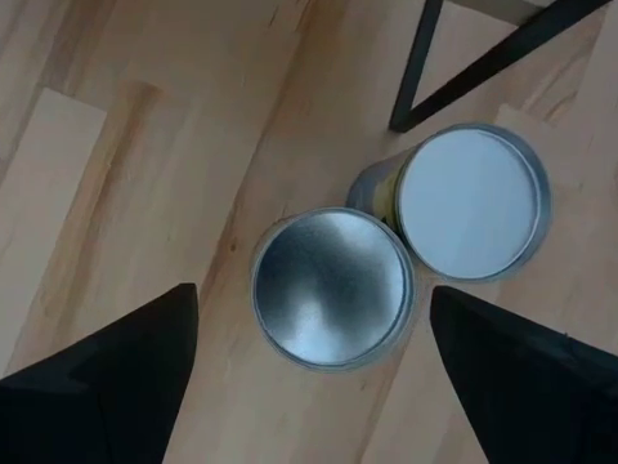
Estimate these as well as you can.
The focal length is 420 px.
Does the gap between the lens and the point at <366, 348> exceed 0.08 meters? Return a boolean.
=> True
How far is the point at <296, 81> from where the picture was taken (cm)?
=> 26.6 centimeters
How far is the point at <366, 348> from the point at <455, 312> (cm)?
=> 8.9 centimeters
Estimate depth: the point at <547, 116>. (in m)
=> 0.289 meters
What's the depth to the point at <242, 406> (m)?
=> 0.261 meters
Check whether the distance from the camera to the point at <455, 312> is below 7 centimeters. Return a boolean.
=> False
